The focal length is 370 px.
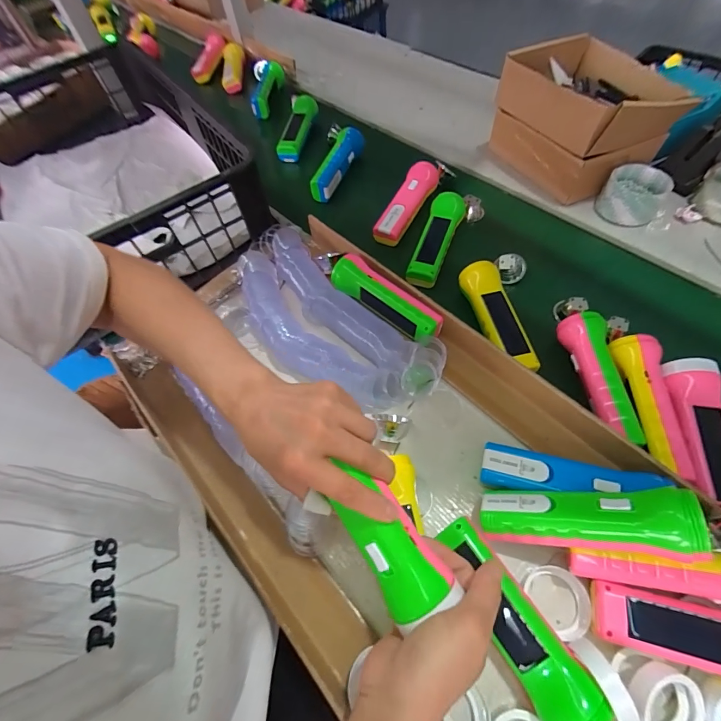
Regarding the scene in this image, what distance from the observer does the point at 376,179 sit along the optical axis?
70.9 centimetres

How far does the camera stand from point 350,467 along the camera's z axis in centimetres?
26.8

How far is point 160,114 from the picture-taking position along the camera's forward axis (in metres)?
0.790

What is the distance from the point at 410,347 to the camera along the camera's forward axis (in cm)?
44.1

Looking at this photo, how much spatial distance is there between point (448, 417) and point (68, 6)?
3.553ft

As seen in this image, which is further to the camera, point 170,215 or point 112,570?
point 170,215

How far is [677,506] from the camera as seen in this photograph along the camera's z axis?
0.278 metres

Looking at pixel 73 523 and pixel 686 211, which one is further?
pixel 686 211

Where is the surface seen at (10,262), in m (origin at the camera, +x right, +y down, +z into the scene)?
(-0.234, -0.065, 0.249)

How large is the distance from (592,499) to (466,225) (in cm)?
46.2

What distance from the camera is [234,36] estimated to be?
3.231 ft

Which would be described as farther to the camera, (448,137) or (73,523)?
(448,137)

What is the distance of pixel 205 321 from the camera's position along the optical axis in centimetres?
32.6

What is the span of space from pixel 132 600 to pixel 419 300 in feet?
1.246

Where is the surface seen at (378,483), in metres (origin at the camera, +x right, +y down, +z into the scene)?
(0.013, 0.092, 0.280)

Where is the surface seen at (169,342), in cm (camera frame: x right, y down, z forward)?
(-16.1, -1.5, 31.4)

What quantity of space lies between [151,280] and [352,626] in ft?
1.179

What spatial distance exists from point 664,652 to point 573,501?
11.5cm

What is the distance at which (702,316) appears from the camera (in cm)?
48.6

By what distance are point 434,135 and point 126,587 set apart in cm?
83.1

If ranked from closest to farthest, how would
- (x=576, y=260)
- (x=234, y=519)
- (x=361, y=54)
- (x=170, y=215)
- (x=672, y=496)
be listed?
(x=672, y=496) < (x=234, y=519) < (x=170, y=215) < (x=576, y=260) < (x=361, y=54)

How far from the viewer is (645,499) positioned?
290mm

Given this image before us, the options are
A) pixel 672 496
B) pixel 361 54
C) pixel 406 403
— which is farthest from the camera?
pixel 361 54
